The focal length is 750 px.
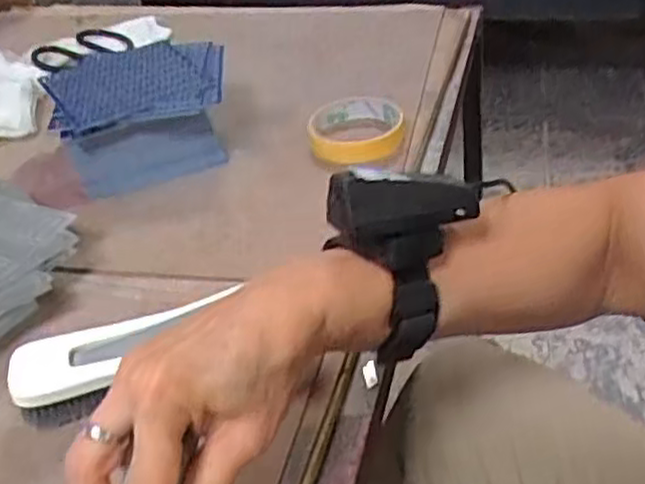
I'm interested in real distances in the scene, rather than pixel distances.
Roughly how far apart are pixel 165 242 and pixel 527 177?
4.542ft

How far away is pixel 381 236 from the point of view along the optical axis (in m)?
0.35

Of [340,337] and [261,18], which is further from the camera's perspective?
[261,18]

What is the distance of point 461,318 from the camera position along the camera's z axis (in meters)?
0.39

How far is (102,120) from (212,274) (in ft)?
0.58

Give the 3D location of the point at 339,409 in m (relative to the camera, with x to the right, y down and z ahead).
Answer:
(0.010, 0.100, 0.447)

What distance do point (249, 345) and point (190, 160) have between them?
39.1 cm

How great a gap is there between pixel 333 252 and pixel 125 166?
1.122 ft

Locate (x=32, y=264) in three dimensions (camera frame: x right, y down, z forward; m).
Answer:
(-0.205, 0.016, 0.535)

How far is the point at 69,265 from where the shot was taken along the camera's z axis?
1.900 feet

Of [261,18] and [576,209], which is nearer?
[576,209]

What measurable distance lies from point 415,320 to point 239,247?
9.98 inches

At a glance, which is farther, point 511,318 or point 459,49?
point 459,49

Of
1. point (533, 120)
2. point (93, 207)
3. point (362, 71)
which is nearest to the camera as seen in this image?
point (93, 207)

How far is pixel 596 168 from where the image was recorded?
2.05m

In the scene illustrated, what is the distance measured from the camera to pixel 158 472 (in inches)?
11.74

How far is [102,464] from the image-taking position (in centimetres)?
31.7

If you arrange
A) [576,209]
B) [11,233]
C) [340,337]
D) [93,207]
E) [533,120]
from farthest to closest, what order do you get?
1. [533,120]
2. [93,207]
3. [11,233]
4. [576,209]
5. [340,337]

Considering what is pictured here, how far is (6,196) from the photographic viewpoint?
59.8 cm

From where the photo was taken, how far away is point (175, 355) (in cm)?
31.5

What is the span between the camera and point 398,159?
0.67m

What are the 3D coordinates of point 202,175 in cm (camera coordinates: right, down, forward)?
(-10.7, -5.9, 66.9)

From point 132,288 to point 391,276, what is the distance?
0.26 m
